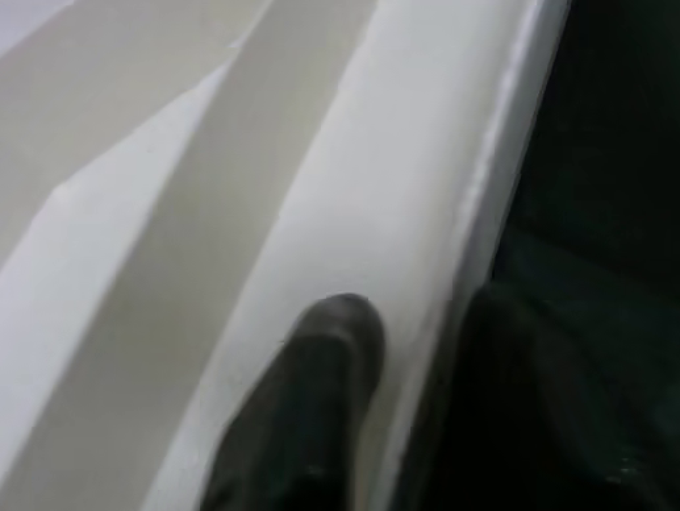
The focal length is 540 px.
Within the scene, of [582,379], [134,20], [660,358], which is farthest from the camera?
[134,20]

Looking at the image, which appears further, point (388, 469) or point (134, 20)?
point (134, 20)

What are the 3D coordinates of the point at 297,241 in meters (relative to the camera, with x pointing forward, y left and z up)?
(0.139, 0.011, 0.003)

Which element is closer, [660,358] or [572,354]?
[572,354]

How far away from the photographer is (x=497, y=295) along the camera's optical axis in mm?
81

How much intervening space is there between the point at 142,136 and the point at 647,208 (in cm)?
15.7

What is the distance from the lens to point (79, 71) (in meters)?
0.181

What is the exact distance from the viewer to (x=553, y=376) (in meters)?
0.063

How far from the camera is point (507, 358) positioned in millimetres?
70

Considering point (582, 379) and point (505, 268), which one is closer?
point (582, 379)

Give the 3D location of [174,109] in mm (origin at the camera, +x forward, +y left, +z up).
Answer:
(185, 55, 48)

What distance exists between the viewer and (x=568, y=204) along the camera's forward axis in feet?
0.352

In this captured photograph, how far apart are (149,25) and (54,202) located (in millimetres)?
74

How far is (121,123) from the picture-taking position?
7.60 inches

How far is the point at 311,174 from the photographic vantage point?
151mm

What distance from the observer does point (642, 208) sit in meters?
0.103

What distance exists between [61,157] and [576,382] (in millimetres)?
193

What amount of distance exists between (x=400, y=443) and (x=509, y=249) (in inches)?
2.10

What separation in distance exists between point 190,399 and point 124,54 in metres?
0.117

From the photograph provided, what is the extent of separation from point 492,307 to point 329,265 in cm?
5.9

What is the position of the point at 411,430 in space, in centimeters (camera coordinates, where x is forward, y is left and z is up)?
(7.3, -1.0, -2.4)

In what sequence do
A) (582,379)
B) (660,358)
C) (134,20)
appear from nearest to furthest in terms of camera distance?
(582,379) → (660,358) → (134,20)

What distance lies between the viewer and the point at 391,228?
12.9 cm
